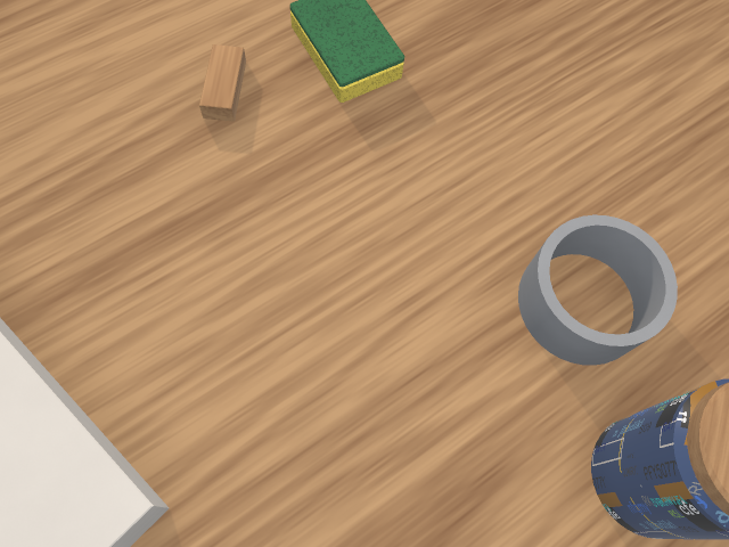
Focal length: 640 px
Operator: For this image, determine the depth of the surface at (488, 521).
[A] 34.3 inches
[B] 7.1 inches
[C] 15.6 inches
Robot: C
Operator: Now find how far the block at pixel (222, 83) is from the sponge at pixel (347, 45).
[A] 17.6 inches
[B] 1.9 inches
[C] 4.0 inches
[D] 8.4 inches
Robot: C
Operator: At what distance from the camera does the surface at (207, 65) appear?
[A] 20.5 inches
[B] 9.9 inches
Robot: A
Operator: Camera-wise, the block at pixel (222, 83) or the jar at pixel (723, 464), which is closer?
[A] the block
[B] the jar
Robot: B
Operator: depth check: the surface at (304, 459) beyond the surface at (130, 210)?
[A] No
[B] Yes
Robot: A
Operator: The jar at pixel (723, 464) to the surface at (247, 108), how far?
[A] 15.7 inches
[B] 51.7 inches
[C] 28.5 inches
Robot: A
